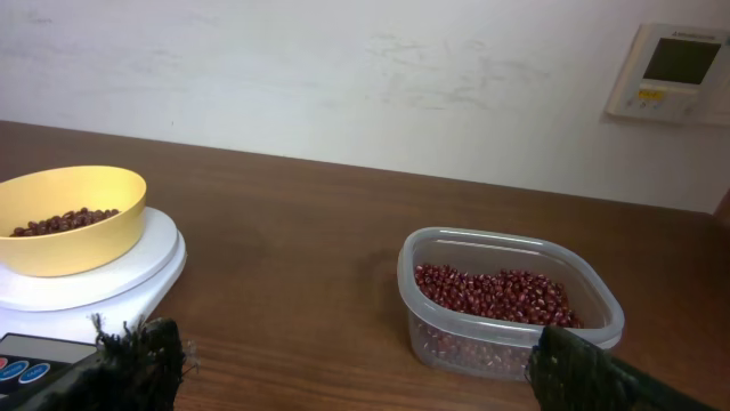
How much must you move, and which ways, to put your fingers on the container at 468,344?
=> About 7.4 cm to the right, 12.6 cm down and 12.5 cm forward.
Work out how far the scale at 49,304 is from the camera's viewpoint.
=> About 26.9 cm from the camera.
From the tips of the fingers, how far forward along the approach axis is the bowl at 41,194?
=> 23.0 cm ahead.
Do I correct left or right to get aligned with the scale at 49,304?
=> Pretty sure it's left.
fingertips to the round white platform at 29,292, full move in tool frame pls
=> In the gripper frame, the offset from the fingertips to the round white platform at 29,292 is 24.7 cm to the left, 10.1 cm down and 14.6 cm forward.
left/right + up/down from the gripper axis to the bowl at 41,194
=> Aligning the claw with the bowl at 41,194 in gripper coordinates takes 29.0 cm to the left and 5.7 cm down.
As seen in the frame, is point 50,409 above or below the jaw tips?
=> In the frame, point 50,409 is below the jaw tips.
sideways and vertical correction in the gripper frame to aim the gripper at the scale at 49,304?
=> The in-plane displacement from the gripper axis to the scale at 49,304 amounts to 23.0 cm to the left and 10.7 cm down.
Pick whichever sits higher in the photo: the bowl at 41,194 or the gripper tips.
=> The bowl at 41,194 is higher in the photo.
